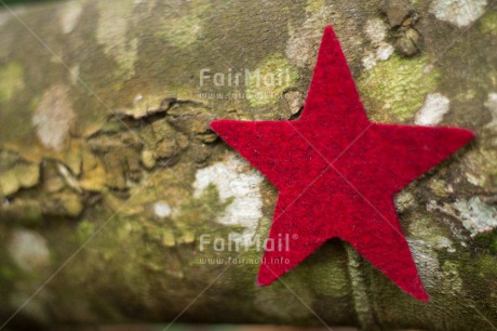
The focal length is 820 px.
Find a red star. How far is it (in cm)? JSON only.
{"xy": [338, 173], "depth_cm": 17.1}
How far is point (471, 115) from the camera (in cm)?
16.1
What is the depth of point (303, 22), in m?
0.176
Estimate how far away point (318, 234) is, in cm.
17.4
